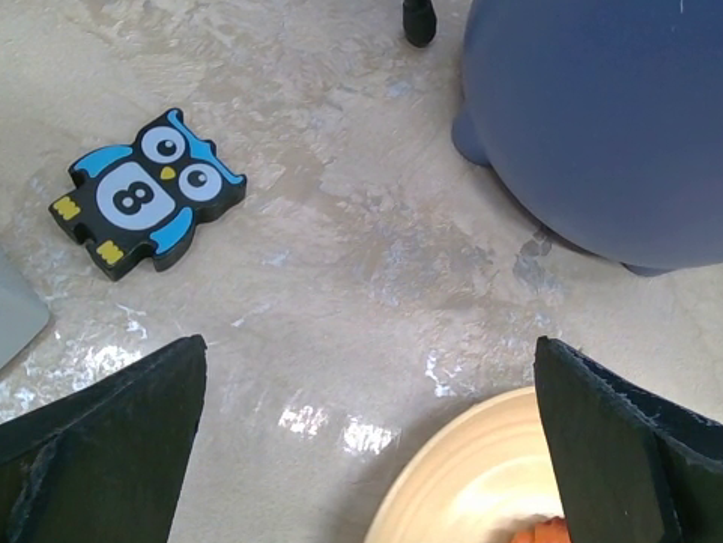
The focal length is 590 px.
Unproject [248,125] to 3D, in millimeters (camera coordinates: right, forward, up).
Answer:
(-55, 287, 71)

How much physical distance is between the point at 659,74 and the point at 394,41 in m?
0.176

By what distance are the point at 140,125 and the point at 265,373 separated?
0.128 m

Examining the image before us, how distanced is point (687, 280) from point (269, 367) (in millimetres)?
239

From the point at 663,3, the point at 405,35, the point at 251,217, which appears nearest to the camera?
the point at 663,3

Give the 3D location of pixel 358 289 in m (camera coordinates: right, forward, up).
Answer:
(-0.001, 0.276, -0.008)

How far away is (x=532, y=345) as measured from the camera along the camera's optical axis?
0.289 meters

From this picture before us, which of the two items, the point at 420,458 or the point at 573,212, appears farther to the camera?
the point at 573,212

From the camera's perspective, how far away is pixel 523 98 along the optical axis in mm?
239

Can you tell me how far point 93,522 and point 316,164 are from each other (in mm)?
216

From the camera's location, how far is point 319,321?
26.7cm

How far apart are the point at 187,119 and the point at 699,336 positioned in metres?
0.294

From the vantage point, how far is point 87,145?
266 mm

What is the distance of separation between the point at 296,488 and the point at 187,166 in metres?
0.143

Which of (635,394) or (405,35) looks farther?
(405,35)

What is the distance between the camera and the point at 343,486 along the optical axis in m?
0.249

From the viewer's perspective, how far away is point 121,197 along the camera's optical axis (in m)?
0.244

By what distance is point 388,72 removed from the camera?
0.317 m

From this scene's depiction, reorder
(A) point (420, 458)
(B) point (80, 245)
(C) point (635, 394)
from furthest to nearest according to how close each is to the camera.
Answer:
(B) point (80, 245) > (A) point (420, 458) > (C) point (635, 394)

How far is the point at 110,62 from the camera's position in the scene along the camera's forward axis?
28.0 cm

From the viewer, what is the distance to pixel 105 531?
10.0cm

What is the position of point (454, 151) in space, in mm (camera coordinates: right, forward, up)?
(50, 312, 65)

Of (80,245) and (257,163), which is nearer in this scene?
(80,245)
